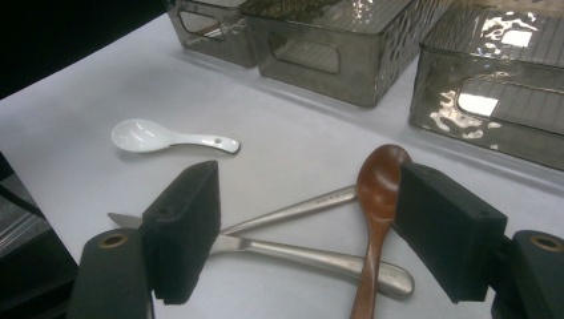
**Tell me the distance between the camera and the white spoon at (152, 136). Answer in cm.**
29.9

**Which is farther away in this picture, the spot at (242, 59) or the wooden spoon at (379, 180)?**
spot at (242, 59)

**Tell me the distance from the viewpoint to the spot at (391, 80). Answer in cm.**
29.0

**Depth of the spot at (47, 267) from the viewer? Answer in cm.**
23.7

